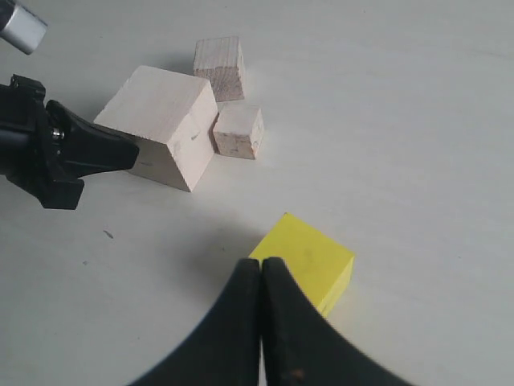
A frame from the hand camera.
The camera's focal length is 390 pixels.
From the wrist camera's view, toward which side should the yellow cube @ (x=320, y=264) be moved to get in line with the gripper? left
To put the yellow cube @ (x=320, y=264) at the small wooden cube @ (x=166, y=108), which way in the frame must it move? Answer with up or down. up
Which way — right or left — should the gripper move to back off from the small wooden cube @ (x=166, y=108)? right
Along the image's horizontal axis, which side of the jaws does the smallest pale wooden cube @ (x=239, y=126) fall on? left
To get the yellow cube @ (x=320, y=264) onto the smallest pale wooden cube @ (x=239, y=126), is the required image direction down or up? up
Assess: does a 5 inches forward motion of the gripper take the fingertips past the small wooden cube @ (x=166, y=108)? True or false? false
